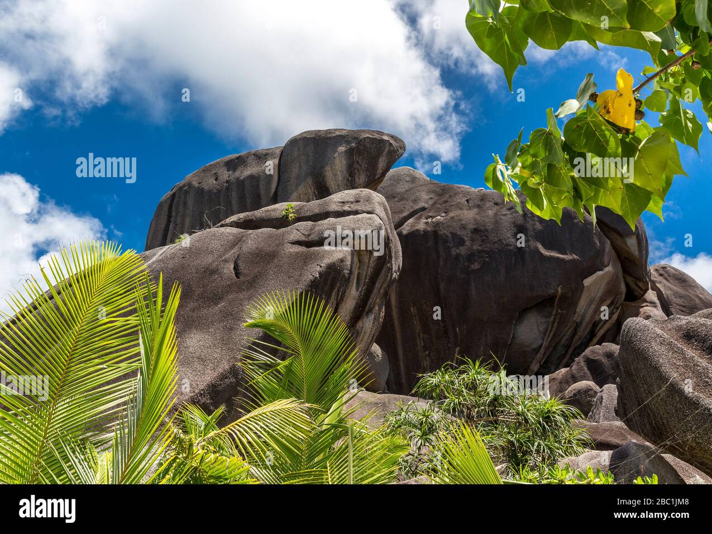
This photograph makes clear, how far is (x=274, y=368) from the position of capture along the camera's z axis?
3652mm

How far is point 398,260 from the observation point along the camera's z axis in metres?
10.6

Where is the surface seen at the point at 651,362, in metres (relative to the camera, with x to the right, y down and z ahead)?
(2.76, 0.89, 4.83)

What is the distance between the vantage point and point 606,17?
969 millimetres

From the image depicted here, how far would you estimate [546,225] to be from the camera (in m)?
15.6

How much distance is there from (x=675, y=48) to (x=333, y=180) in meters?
14.0

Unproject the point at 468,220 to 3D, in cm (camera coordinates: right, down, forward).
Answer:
(350, -145, 1606)

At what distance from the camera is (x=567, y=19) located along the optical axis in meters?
1.07

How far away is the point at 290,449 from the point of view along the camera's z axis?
2.64 meters

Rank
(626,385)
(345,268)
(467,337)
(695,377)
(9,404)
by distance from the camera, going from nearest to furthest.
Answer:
1. (9,404)
2. (695,377)
3. (626,385)
4. (345,268)
5. (467,337)

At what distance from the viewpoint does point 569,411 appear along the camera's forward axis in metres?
7.95

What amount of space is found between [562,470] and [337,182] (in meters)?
12.2

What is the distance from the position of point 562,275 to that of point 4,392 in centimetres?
1514

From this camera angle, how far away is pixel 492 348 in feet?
50.1

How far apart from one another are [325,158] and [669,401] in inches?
474

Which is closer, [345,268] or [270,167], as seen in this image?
[345,268]

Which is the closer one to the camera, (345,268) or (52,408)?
(52,408)

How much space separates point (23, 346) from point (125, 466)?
67 centimetres

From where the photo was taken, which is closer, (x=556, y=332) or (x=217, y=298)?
(x=217, y=298)

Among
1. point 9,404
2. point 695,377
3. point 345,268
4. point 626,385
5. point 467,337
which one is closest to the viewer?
point 9,404

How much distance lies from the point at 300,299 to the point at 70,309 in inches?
236

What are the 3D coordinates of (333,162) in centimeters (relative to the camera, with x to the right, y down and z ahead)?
(-65, -304, 1501)

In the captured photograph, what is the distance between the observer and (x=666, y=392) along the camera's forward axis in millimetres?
4613
